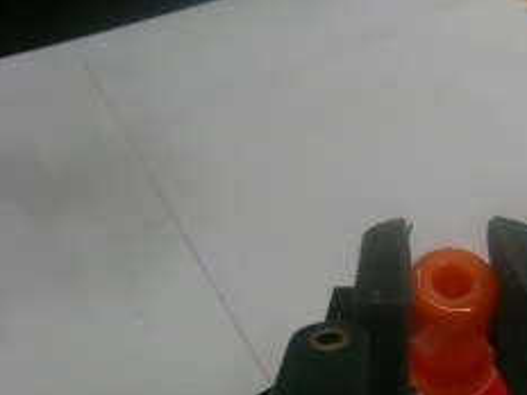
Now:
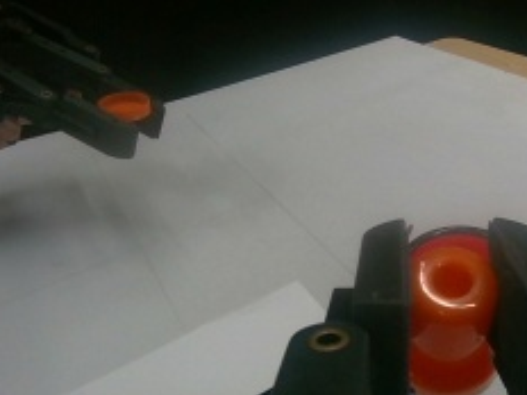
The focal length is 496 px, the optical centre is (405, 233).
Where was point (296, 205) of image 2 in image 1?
[211, 233]
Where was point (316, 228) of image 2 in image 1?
[237, 283]
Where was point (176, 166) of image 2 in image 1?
[46, 152]
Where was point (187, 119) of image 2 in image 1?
[82, 71]
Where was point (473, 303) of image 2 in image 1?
moved
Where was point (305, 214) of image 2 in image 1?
[223, 253]
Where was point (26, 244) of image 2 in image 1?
out of view
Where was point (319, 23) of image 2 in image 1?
out of view
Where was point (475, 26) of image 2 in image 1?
out of view
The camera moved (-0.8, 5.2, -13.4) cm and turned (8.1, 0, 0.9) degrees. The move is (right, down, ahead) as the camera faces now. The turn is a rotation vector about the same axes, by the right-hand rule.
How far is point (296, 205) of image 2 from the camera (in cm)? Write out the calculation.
Same point in image 1: (211, 233)
Lens distortion: small
With the camera's turn undone = (211, 233) rotated by (-8.1, 0, -0.9) degrees = (210, 307)
Shift in y = 307 - 205 = 102 px
Pixels from centre = 307 - 233 = 74 px
Depth = (focal length * move down - pixels from centre * move ahead) / shift = (496 * 5.2 - 74 * (-13.4)) / 102 = (2579.2 - (-991.6)) / 102 = 3570.8 / 102 = 35.0 cm
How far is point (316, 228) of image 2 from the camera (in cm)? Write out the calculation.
Same point in image 1: (237, 283)
Lens distortion: small
With the camera's turn undone = (237, 283) rotated by (-8.1, 0, -0.9) degrees = (234, 358)
Shift in y = 358 - 228 = 130 px
Pixels from centre = 358 - 233 = 125 px
Depth = (focal length * move down - pixels from centre * move ahead) / shift = (496 * 5.2 - 125 * (-13.4)) / 130 = (2579.2 - (-1675)) / 130 = 4254.2 / 130 = 32.7 cm
